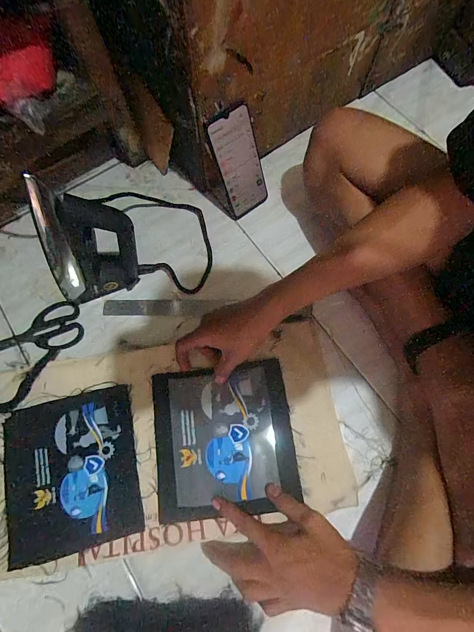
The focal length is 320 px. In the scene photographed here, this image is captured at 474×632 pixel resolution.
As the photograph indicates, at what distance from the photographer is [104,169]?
56.8 cm

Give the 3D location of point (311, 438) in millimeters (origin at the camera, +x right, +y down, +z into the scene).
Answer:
(96, 159, 412)

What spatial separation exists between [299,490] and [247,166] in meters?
0.454

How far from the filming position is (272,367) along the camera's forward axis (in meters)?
0.438

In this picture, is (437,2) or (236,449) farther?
(437,2)

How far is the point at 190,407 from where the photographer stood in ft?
1.383

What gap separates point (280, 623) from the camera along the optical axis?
1.172 feet

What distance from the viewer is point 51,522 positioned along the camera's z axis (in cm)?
38.0

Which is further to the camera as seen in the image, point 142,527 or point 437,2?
point 437,2

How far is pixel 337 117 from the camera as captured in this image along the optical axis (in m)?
0.406

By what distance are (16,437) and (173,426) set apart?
8.16 inches

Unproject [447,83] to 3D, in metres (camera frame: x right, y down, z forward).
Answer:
(0.396, -0.439, 0.612)

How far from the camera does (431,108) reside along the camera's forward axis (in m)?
0.626

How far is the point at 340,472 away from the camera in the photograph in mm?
406

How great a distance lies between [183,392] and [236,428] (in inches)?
3.32

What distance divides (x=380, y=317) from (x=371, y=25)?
0.425 metres

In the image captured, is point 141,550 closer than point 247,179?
Yes

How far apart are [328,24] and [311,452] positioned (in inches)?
21.78

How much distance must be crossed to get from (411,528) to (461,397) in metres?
0.155

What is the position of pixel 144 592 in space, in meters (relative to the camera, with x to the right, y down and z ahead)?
(-0.110, 0.330, 0.378)

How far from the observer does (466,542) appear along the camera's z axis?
0.316 m
